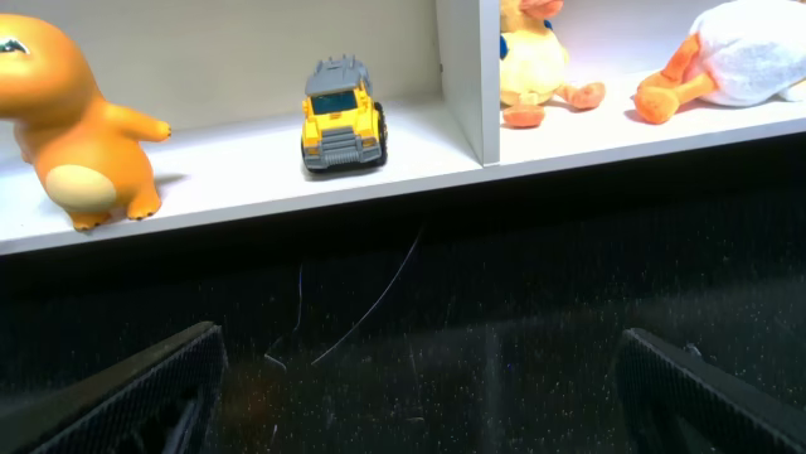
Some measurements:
The camera depth at the white plush bird is 283 mm.
I can touch the yellow truck with my fingertips by moving 52 mm left, 15 mm up and 227 mm forward.
The fingertips would come level with the yellow plush duck after a forward move of 306 mm.
The end effector points straight at the yellow plush duck after shifting 100 mm right and 45 mm up.
To bring the tool in line with the white plush bird, nudge it right.
